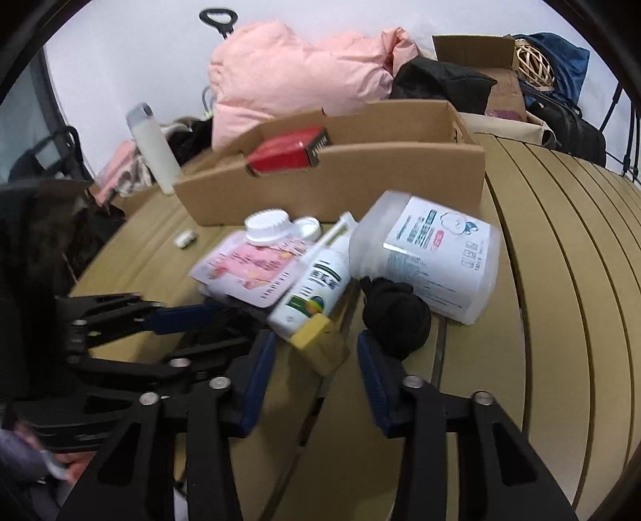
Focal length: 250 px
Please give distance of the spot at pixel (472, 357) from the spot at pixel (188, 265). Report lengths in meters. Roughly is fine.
0.26 meters
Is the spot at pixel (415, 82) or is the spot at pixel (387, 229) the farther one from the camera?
The spot at pixel (415, 82)
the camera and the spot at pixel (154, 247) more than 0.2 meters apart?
Yep
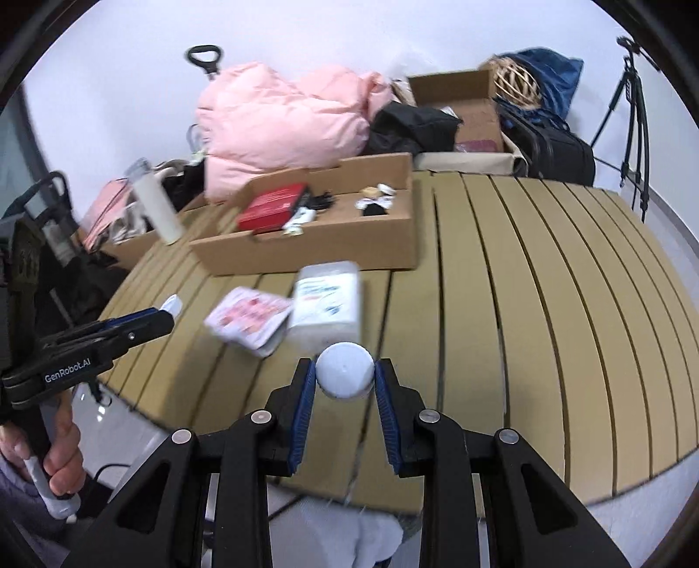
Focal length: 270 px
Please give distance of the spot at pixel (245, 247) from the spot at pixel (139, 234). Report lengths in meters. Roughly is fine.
0.73 meters
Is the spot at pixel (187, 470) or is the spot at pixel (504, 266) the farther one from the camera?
The spot at pixel (504, 266)
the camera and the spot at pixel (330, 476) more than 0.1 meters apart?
Yep
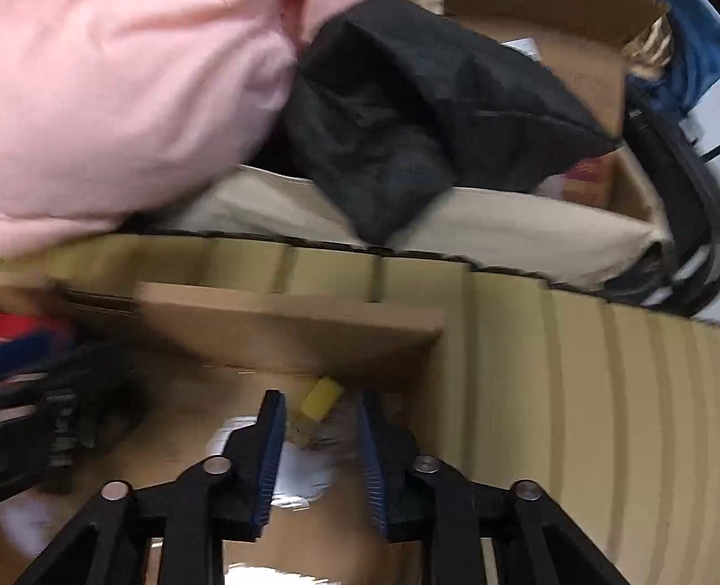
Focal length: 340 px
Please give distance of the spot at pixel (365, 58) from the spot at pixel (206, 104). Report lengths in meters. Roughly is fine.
0.09 meters
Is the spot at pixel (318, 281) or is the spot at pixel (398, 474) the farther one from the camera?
The spot at pixel (318, 281)
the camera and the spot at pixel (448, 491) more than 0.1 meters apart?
Nope
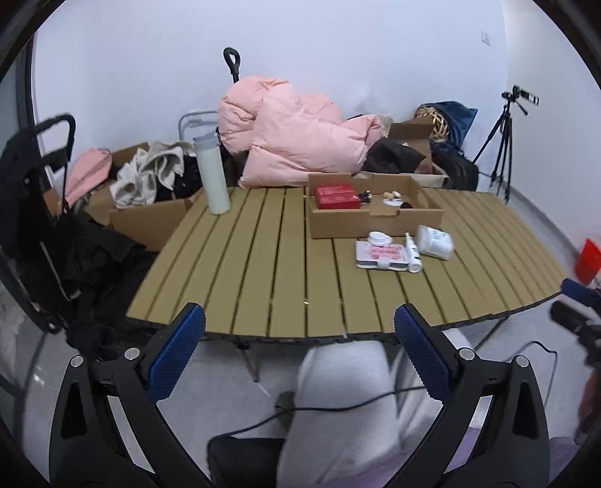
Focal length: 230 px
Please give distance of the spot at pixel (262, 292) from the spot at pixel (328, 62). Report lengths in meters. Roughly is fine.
1.07 meters
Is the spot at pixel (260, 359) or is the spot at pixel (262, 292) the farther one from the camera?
The spot at pixel (260, 359)
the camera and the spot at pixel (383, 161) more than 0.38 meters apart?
Yep
